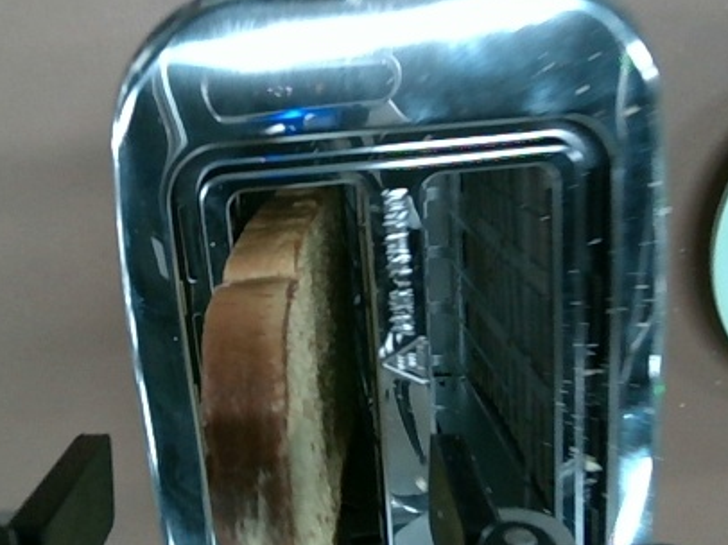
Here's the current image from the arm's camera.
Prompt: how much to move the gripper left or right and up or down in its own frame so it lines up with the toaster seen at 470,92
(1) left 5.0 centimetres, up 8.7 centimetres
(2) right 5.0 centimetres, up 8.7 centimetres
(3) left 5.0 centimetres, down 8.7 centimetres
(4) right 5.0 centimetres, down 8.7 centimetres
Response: 2

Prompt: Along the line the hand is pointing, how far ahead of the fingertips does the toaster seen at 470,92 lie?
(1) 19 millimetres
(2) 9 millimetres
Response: 1

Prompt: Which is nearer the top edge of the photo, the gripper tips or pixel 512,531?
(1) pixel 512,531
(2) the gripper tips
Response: 2

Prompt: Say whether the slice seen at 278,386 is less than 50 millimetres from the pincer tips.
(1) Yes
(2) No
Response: 1

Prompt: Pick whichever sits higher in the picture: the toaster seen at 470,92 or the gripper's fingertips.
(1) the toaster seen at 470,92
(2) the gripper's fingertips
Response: 1

